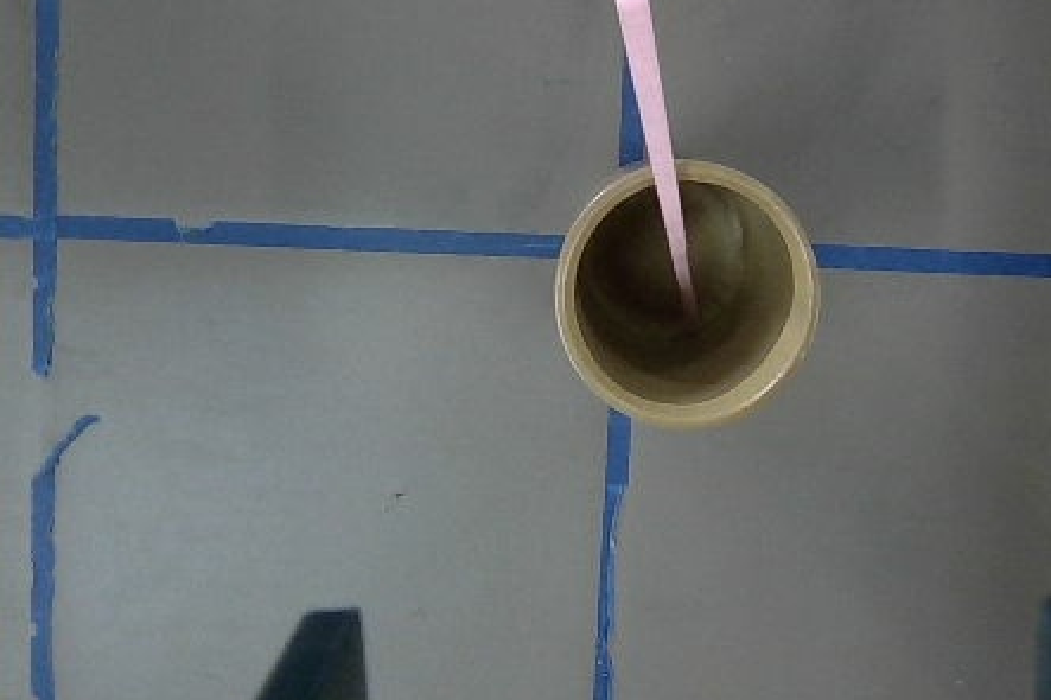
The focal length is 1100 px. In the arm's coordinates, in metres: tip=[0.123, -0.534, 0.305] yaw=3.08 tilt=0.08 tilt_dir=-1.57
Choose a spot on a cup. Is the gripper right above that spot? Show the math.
Cup: pixel (679, 371)
Going straight down, the gripper lands at: (657, 410)
Offset right in the picture ≈ 0.010 m
Offset up in the picture ≈ 0.004 m
Picture right, in the arm's axes = (cos(yaw), sin(yaw)) = (cos(3.08), sin(3.08)) = (-0.998, 0.062)
Picture up, in the arm's axes = (-sin(yaw), cos(yaw)) = (-0.062, -0.998)
Move = offset right · picture right + offset up · picture up = 0.010 · (-0.998, 0.062) + 0.004 · (-0.062, -0.998) = (-0.010, -0.003) m
Goal = tip + move = (0.123, -0.534) + (-0.010, -0.003) = (0.113, -0.537) m
Length of the move = √((-0.010)² + (-0.003)²) = 0.010 m
Lined up (within 0.02 m)? 0.010 < 0.02, so yes
